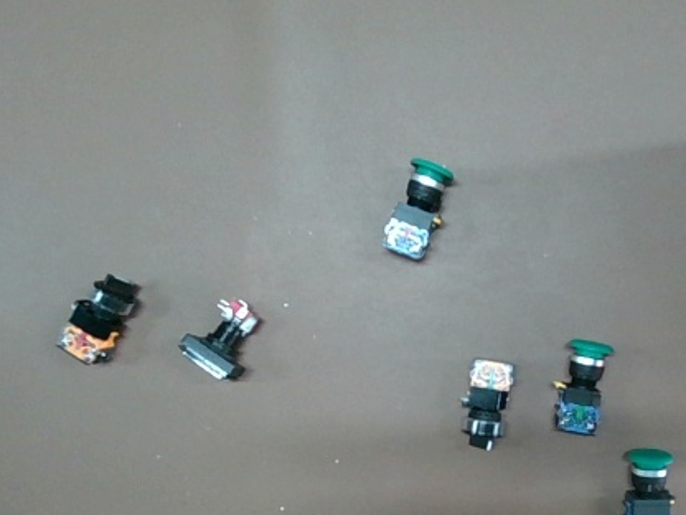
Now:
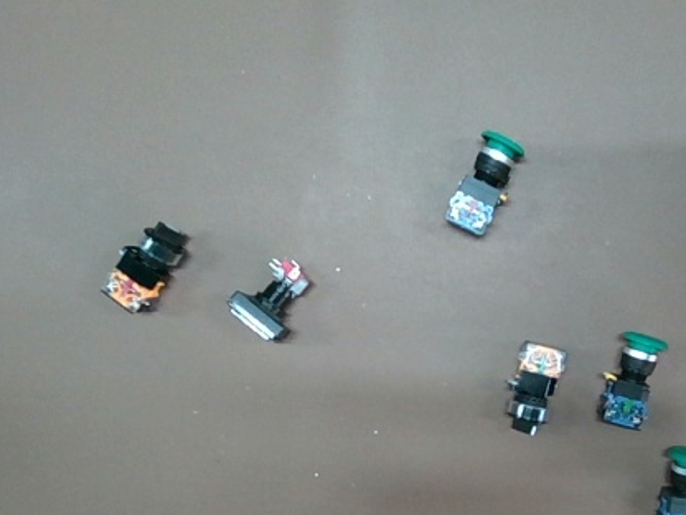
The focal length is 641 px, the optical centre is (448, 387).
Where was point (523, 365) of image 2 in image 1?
[473, 381]
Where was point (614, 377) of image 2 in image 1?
[563, 385]
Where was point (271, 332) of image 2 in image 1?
[223, 371]
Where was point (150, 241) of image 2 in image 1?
[101, 294]
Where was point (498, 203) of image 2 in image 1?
[434, 227]
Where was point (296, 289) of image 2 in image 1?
[245, 327]
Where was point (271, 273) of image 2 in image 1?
[220, 314]
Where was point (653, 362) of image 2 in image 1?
[601, 367]
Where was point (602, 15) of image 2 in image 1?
[517, 40]
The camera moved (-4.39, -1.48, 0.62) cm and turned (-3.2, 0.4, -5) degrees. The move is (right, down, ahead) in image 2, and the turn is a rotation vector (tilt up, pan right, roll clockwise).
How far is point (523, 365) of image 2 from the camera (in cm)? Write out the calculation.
In image 1: (473, 381)
Lens distortion: small
Corrected for the turn = (473, 381) rotated by (3.2, -0.4, 5) degrees = (471, 347)
Shift in x = 471 - 523 = -52 px
Pixels from centre = 471 - 448 = 23 px
Depth = (focal length × move right - pixels from centre × move ahead) / shift = (641 × (-4.39) - 23 × 0.62) / (-52) = (-2813.99 - 14.26) / (-52) = -2828.25 / (-52) = 54.4 cm
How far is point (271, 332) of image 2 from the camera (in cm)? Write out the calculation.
In image 1: (223, 371)
Lens distortion: small
Corrected for the turn = (223, 371) rotated by (3.2, -0.4, 5) degrees = (221, 315)
Shift in x = 221 - 271 = -50 px
Pixels from centre = 221 - 448 = -227 px
Depth = (focal length × move right - pixels from centre × move ahead) / shift = (641 × (-4.39) - (-227) × 0.62) / (-50) = (-2813.99 - (-140.74)) / (-50) = -2673.25 / (-50) = 53.5 cm
